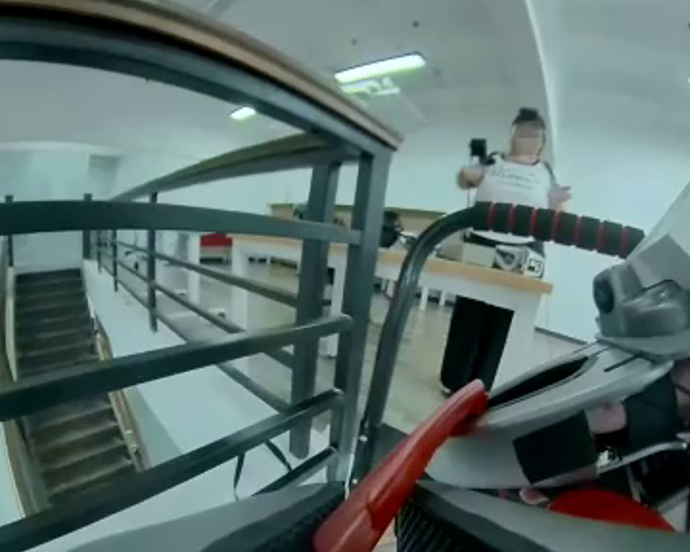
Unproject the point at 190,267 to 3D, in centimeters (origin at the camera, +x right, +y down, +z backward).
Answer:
(-67.4, -5.5, -122.4)

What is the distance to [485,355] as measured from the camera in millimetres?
1386

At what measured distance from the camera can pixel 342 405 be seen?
0.623 m

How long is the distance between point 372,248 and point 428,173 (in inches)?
168.40

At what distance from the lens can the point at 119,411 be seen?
9.722 feet

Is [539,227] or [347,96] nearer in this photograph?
[539,227]

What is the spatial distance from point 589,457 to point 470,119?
487.8cm

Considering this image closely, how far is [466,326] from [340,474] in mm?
1106

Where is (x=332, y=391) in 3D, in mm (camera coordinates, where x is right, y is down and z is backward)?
(-31, 263, -627)

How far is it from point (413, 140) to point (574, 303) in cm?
340.7

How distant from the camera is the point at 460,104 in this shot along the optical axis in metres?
4.014

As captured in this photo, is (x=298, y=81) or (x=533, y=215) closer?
(x=533, y=215)

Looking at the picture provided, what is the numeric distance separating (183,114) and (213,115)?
24.75 inches

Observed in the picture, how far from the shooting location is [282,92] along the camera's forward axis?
38.8cm

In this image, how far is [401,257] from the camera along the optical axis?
2.504ft

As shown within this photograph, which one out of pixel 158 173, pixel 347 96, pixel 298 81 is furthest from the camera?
pixel 158 173

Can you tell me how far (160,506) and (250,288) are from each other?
67.0 cm

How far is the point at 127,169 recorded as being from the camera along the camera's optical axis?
479.8cm

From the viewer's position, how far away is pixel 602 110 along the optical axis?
2778 millimetres

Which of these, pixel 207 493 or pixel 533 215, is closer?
pixel 533 215

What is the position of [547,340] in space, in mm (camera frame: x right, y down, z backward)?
(2491, 708, -3037)

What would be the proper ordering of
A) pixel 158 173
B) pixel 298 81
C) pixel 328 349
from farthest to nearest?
pixel 158 173, pixel 328 349, pixel 298 81

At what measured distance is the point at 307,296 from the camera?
724 mm
